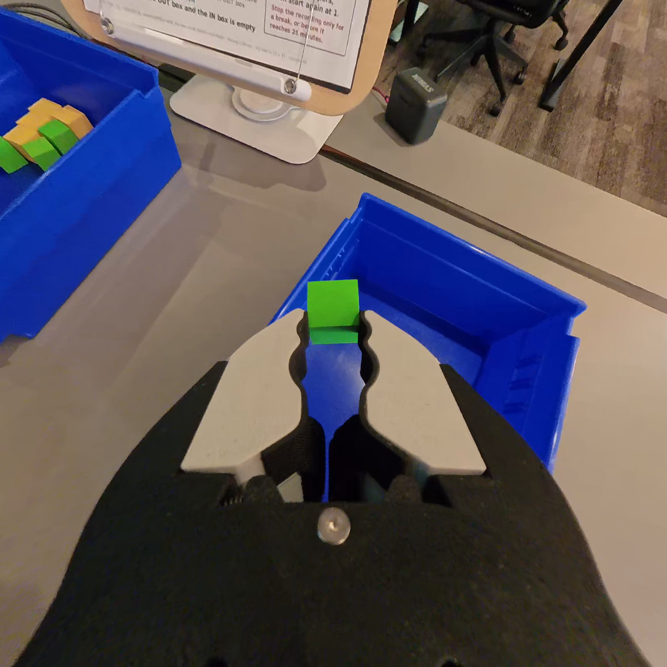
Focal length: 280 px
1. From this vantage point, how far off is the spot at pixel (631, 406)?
316mm
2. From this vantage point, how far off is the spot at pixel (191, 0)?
266mm
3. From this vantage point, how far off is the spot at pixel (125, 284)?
305mm
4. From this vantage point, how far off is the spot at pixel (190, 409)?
77mm
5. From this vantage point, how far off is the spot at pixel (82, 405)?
261mm
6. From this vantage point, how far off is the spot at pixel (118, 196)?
295mm
